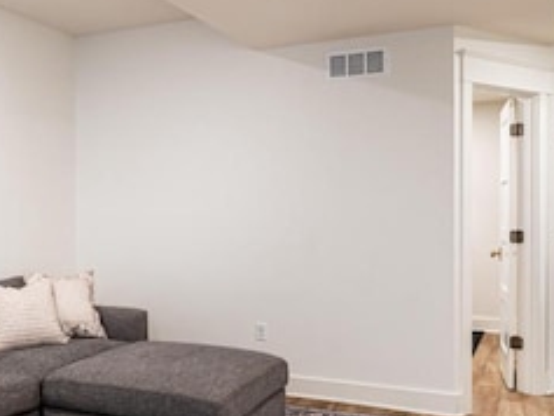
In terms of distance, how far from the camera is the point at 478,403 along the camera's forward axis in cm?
468

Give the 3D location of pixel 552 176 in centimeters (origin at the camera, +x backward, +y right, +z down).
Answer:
(-504, 178, -20)

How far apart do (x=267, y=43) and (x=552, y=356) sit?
2.81 meters

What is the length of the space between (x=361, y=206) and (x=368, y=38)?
1040 millimetres

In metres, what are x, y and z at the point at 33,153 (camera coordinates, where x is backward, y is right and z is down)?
(-4.64, -1.70, -0.38)

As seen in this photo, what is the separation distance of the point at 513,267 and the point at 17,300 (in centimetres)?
337

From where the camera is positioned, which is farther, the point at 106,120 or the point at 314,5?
the point at 106,120

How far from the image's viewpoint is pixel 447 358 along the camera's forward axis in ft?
14.1

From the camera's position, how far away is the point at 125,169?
499 cm

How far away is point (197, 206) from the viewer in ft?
15.8

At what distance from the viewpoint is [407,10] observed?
399cm

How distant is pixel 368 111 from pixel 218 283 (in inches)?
58.9

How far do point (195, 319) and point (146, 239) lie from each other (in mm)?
669

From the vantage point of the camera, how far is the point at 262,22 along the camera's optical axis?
13.2 feet

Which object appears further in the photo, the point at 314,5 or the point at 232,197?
the point at 232,197

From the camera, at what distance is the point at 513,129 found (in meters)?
5.17

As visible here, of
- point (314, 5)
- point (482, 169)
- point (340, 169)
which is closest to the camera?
point (314, 5)

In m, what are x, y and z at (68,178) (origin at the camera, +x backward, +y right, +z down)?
(-5.04, -1.57, -0.22)

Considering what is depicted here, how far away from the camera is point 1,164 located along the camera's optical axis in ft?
14.2

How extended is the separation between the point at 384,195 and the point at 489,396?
1576mm

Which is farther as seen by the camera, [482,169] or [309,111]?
[482,169]

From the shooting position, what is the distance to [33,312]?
12.4ft

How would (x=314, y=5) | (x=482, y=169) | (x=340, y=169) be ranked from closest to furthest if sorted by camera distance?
(x=314, y=5), (x=340, y=169), (x=482, y=169)
